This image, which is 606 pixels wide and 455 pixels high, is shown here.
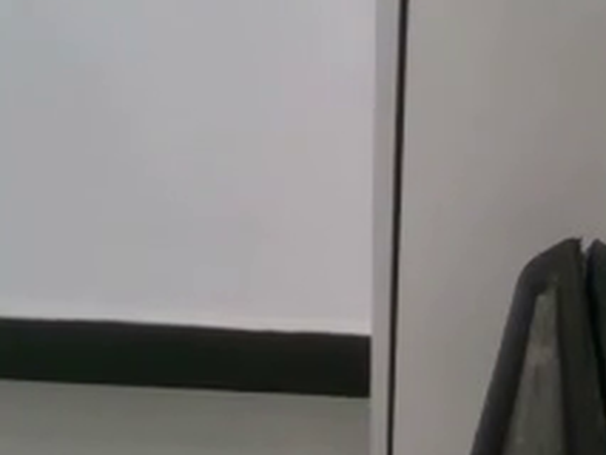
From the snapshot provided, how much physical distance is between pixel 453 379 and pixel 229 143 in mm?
305

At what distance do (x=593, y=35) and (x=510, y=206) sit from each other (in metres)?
0.08

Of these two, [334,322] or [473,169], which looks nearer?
[473,169]

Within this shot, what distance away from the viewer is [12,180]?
2.414 feet

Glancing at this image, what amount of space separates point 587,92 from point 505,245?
79 mm

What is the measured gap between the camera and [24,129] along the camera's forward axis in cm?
71.1

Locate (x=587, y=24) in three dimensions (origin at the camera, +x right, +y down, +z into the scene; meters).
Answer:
(0.106, -0.076, 0.340)

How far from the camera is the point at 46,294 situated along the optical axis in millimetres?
788

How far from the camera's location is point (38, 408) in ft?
2.64

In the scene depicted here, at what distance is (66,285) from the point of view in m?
0.78

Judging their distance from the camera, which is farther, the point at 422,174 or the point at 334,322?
the point at 334,322

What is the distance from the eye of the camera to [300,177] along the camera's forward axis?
0.70 metres

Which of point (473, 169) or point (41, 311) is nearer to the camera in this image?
point (473, 169)

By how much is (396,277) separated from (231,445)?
38.5 cm

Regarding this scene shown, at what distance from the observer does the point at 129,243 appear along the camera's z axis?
751mm

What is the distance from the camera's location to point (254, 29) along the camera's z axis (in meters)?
0.64

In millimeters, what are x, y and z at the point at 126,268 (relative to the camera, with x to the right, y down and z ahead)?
(-130, 34, 765)

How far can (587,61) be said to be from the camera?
1.143 ft

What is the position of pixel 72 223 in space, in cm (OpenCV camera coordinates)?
(-16.5, -0.1, 74.9)

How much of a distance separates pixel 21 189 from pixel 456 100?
0.46 metres

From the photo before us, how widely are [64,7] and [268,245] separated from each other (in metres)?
0.21
